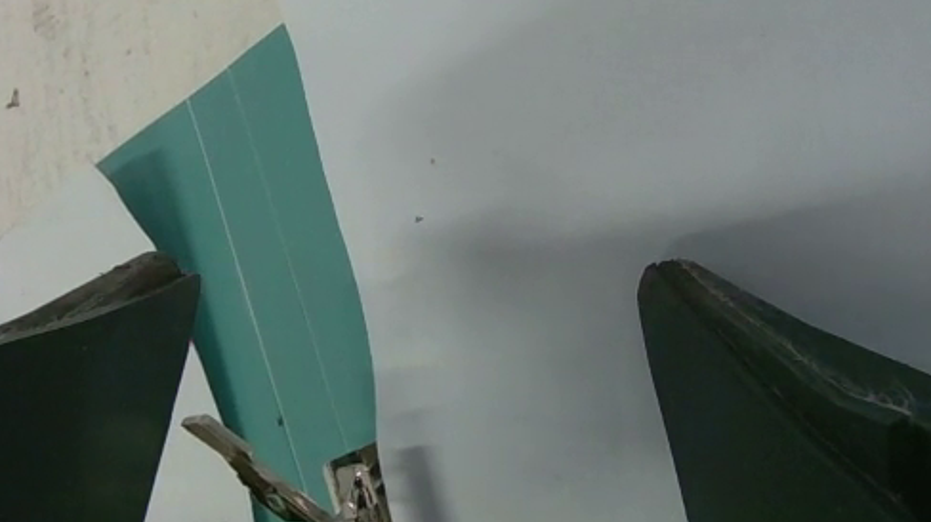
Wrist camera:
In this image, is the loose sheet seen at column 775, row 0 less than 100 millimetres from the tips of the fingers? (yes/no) Yes
